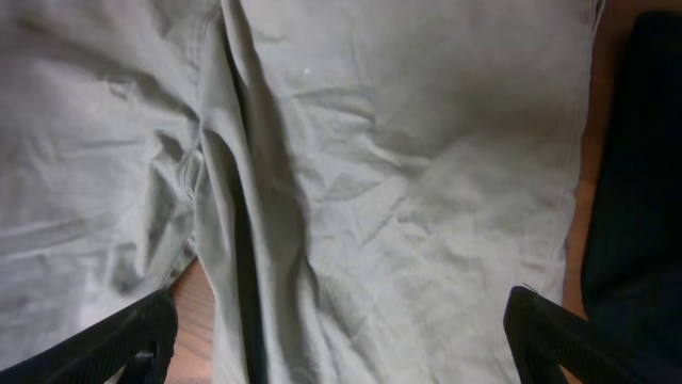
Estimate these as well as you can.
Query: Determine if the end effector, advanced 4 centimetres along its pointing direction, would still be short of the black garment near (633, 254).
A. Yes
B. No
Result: A
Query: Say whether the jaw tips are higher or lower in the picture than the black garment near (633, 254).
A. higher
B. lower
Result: B
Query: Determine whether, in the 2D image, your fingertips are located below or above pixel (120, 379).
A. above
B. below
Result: A
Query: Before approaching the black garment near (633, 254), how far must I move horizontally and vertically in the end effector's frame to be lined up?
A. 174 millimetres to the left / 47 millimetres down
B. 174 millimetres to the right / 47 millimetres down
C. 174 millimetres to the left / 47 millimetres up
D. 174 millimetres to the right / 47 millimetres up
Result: B
